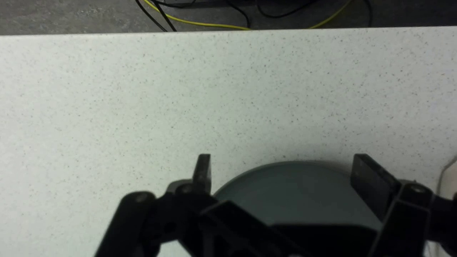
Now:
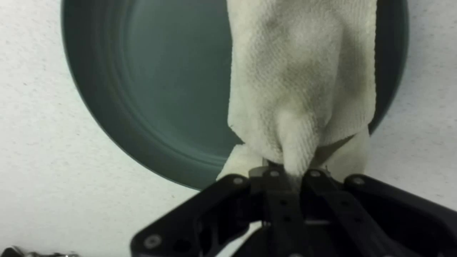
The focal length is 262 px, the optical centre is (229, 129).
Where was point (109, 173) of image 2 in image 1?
out of view
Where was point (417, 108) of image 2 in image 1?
out of view
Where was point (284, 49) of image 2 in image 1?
out of view
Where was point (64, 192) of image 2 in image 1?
out of view
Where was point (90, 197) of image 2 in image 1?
out of view
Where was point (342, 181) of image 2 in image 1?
on the gripper
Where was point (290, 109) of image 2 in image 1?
out of view
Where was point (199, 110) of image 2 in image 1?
out of view
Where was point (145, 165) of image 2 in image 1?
out of view
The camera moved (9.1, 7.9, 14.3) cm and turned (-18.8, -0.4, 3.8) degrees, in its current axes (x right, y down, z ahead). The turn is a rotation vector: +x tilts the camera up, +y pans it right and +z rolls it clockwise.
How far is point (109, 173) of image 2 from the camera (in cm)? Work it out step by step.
Same point in image 1: out of view, so can't triangulate
Depth by eye ~ 32.1 cm
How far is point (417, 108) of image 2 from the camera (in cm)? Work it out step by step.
Same point in image 1: out of view, so can't triangulate
Depth by eye ~ 23.4 cm
